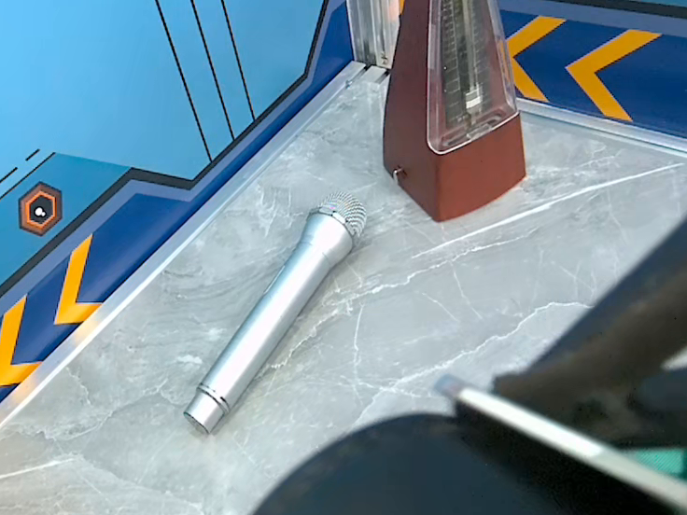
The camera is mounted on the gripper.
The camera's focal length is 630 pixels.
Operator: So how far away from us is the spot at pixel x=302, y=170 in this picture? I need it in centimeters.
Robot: 67.4 centimeters.
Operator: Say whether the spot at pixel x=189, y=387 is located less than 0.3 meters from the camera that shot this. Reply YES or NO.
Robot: NO.
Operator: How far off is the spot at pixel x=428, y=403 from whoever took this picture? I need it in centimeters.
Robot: 48.2 centimeters.
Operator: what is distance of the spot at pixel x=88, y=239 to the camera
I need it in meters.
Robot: 0.572 meters.
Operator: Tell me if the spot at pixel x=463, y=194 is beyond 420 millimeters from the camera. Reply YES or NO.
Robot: YES.
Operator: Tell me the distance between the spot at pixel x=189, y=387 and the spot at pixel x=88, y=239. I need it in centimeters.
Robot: 17.7 centimeters.
